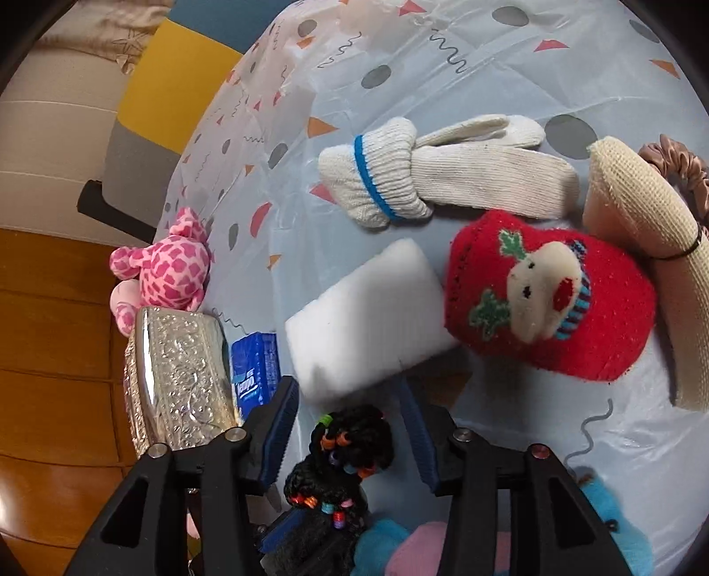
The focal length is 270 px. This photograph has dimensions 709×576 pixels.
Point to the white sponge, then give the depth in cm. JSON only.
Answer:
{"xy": [368, 319], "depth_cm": 13.5}

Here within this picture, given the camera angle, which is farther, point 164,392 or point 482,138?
point 164,392

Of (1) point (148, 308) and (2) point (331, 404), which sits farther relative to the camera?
(1) point (148, 308)

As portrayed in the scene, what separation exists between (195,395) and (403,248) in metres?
0.20

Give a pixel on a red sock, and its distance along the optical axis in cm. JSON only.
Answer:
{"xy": [549, 297], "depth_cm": 6.9}

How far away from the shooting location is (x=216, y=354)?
0.24 m

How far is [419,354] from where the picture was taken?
119 millimetres

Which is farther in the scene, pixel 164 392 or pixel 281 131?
pixel 281 131

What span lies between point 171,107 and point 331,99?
2.324 ft

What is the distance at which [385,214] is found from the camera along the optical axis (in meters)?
0.13

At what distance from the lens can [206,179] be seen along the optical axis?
1.415 feet

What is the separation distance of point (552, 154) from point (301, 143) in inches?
7.86

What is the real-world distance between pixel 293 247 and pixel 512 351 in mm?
170

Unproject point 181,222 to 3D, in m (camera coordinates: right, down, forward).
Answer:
(-0.223, -0.116, 0.303)

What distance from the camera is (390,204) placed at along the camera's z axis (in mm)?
123

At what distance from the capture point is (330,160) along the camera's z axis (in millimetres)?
121

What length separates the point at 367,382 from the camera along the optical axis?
0.442ft

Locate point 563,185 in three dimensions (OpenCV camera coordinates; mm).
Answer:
(88, -50, 76)

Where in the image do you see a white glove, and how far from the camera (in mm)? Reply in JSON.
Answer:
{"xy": [443, 173], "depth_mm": 101}

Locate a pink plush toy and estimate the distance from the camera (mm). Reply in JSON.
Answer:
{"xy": [164, 270], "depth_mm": 264}

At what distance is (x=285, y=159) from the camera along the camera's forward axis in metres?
0.23
